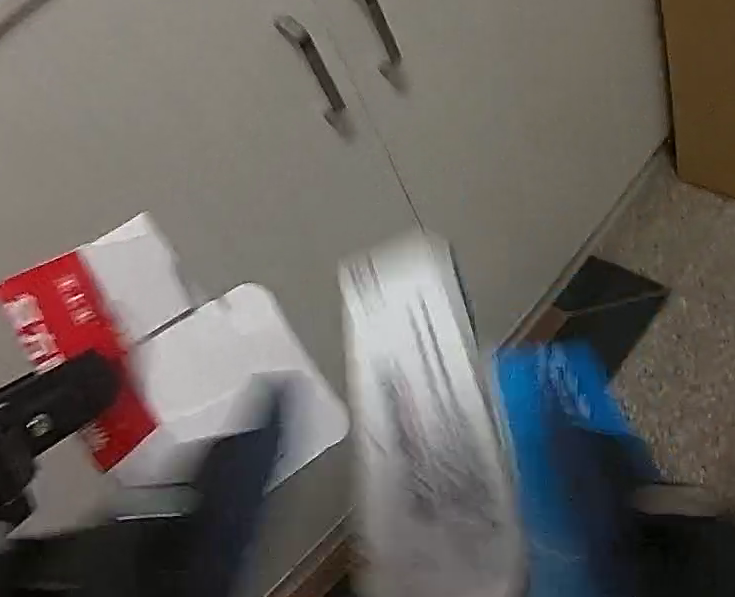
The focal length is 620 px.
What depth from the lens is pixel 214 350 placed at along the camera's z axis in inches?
7.54

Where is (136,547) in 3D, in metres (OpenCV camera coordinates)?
(-0.032, 0.034, 0.075)

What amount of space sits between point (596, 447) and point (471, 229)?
0.61 metres

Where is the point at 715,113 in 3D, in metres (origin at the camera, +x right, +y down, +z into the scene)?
(0.526, -0.271, 0.798)

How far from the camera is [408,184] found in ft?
1.96

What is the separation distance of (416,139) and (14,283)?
1.532 ft

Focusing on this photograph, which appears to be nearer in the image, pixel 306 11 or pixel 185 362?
pixel 185 362

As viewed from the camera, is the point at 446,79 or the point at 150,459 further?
the point at 446,79

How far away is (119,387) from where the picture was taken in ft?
0.57

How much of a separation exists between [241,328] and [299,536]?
605 millimetres

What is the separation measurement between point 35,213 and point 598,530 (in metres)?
0.40

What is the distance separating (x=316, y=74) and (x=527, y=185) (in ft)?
1.18

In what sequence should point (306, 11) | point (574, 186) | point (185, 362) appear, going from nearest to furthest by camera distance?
point (185, 362) → point (306, 11) → point (574, 186)

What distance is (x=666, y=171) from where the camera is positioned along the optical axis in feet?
3.24

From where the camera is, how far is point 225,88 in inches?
17.03

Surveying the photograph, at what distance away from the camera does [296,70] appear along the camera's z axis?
464 millimetres

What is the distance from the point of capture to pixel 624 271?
913 millimetres

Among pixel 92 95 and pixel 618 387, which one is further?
pixel 618 387

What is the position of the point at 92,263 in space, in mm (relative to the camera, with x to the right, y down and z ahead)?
(-87, -9, 181)

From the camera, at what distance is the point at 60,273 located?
173 mm

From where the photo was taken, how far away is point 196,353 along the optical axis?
19.0cm

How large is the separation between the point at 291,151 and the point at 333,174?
0.05m

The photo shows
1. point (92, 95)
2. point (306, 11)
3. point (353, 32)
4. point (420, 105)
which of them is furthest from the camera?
point (420, 105)
